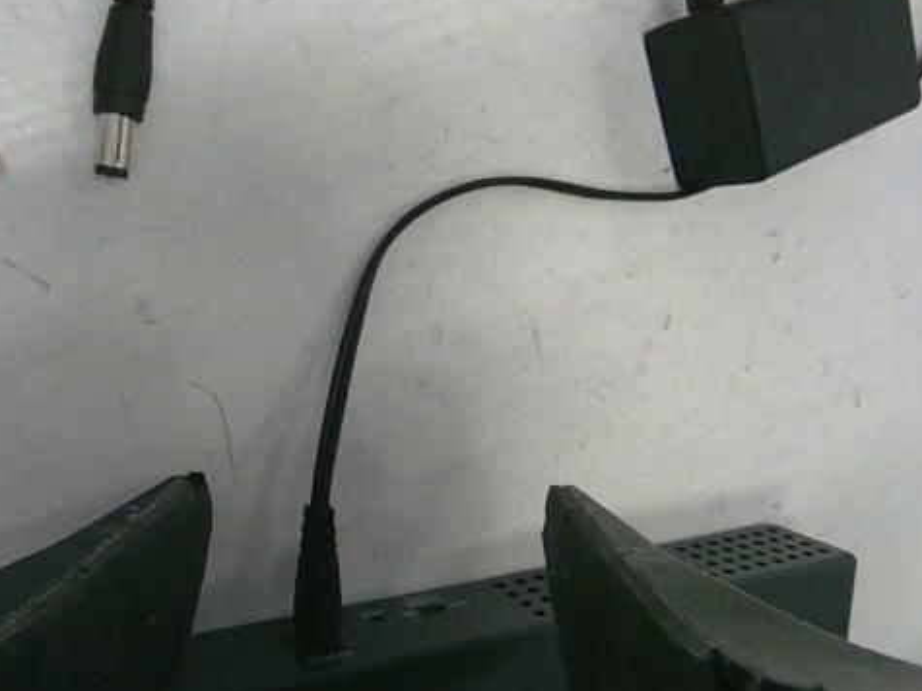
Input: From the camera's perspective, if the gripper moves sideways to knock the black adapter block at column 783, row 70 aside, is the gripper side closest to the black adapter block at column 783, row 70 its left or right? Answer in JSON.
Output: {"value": "right"}
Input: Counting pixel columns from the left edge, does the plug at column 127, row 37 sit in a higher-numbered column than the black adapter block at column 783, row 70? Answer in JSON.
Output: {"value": "no"}
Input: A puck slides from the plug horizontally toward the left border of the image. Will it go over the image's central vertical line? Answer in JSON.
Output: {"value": "no"}
